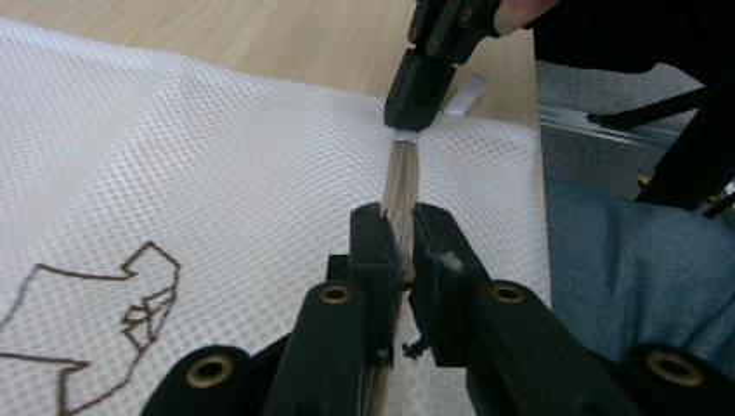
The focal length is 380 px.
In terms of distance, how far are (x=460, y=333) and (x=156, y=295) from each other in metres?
0.127

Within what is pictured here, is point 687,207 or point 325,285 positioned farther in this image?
point 687,207

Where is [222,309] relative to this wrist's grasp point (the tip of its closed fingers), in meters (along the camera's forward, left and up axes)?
(0.037, 0.068, -0.033)

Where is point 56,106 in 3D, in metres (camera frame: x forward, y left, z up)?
(0.200, 0.166, 0.054)

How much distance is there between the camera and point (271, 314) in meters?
0.150

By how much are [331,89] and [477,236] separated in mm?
118

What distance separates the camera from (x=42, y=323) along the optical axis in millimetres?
142

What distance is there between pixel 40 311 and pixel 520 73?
0.290 metres

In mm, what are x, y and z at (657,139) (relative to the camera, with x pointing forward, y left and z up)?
(1320, -1027, 244)

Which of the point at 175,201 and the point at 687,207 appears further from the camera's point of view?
the point at 687,207

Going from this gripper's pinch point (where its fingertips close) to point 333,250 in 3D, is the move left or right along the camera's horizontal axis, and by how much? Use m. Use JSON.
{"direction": "left", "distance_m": 0.024}

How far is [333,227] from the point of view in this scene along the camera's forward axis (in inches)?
6.81

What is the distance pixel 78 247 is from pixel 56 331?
36 mm

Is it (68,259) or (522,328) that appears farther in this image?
(68,259)

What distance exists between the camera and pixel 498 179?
0.628 feet

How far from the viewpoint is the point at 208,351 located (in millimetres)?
61

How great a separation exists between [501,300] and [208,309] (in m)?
0.123

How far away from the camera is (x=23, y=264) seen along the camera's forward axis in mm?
153

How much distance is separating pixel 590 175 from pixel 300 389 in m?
1.380

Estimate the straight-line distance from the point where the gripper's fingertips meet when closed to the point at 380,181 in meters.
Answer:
0.077

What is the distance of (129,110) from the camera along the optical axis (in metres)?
0.197

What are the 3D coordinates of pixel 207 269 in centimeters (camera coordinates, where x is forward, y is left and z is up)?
(15.9, 6.8, -2.6)

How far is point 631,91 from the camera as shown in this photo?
1498 millimetres

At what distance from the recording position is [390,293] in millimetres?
80

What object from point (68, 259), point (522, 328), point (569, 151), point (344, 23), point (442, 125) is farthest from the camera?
point (569, 151)

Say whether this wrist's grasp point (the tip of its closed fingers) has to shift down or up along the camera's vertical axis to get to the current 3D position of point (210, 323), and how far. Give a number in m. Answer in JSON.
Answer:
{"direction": "down", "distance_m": 0.038}

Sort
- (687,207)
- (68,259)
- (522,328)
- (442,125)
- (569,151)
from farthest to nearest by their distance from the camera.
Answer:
(569,151) > (687,207) > (442,125) > (68,259) > (522,328)
